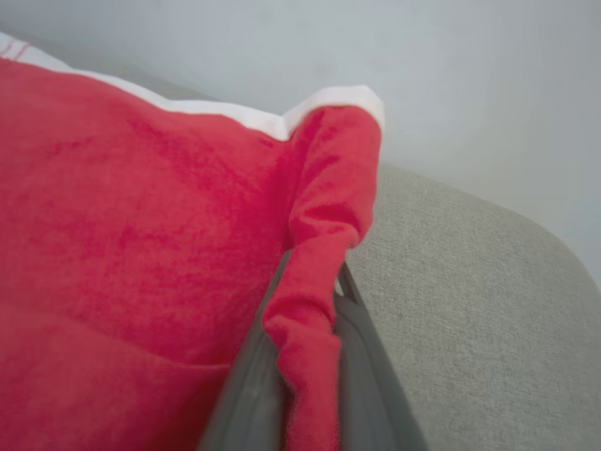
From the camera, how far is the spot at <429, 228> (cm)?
about 20.8 cm
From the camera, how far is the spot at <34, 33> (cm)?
about 39.1 cm
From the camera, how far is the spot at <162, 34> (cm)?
about 36.2 cm
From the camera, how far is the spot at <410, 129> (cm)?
about 36.8 cm
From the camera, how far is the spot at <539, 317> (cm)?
about 17.9 cm
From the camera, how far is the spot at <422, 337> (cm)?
about 14.7 cm
